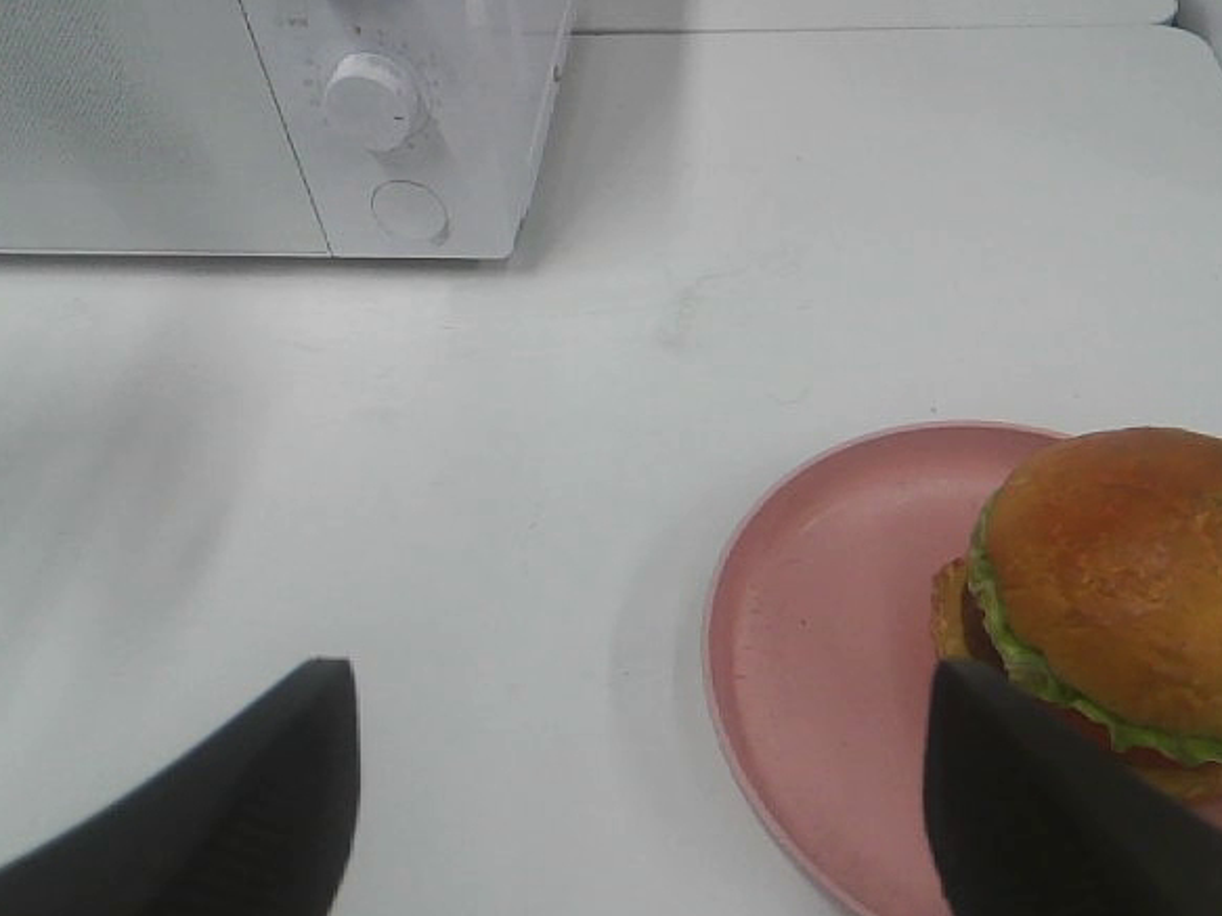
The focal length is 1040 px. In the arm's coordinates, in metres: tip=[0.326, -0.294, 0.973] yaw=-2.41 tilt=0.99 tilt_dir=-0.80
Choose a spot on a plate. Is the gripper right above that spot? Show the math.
Plate: at (816, 690)
Where the gripper would land: below the picture
Gap right in the picture ≈ 0.053 m
Gap up in the picture ≈ 0.107 m
Picture right, in the arm's axes = (cos(yaw), sin(yaw)) = (cos(-2.41), sin(-2.41)) = (-0.744, -0.668)
Picture up, in the arm's axes = (-sin(yaw), cos(yaw)) = (0.668, -0.744)
Move = gap right · picture right + gap up · picture up = 0.053 · (-0.744, -0.668) + 0.107 · (0.668, -0.744) = (0.032, -0.115) m
New position = tip + move = (0.326, -0.294) + (0.032, -0.115) = (0.358, -0.409) m
Distance to move = √(0.032² + (-0.115)²) = 0.119 m
Lined up (within 0.02 m)? 0.119 ≥ 0.02, so no
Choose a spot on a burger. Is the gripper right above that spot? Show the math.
Burger: at (1139, 596)
Where the gripper would land: below the picture
Gap right in the picture ≈ 0.127 m
Gap up in the picture ≈ 0.089 m
Picture right, in the arm's axes = (cos(yaw), sin(yaw)) = (cos(-2.41), sin(-2.41)) = (-0.744, -0.668)
Picture up, in the arm's axes = (-sin(yaw), cos(yaw)) = (0.668, -0.744)
Move = gap right · picture right + gap up · picture up = 0.127 · (-0.744, -0.668) + 0.089 · (0.668, -0.744) = (-0.035, -0.151) m
New position = tip + move = (0.326, -0.294) + (-0.035, -0.151) = (0.291, -0.445) m
Distance to move = √((-0.035)² + (-0.151)²) = 0.155 m
Lined up (within 0.02 m)? 0.155 ≥ 0.02, so no
